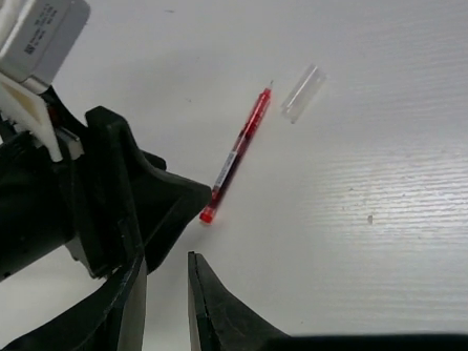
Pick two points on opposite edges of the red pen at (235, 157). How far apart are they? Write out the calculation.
Physical span ~ 12.3 cm
Opposite edges: (204, 222), (271, 84)
Apparent span = sqrt((271 - 204)**2 + (222 - 84)**2) = 153 px
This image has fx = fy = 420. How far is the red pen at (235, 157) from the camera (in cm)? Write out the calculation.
Depth = focal length * physical span / apparent span = 420 * 12.3 / 153 = 33.8 cm
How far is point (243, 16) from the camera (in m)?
0.363
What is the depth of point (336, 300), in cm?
26.6
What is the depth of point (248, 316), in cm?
9.0
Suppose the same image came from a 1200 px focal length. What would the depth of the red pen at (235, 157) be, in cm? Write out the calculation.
Depth = focal length * physical span / apparent span = 1200 * 12.3 / 153 = 96.5 cm
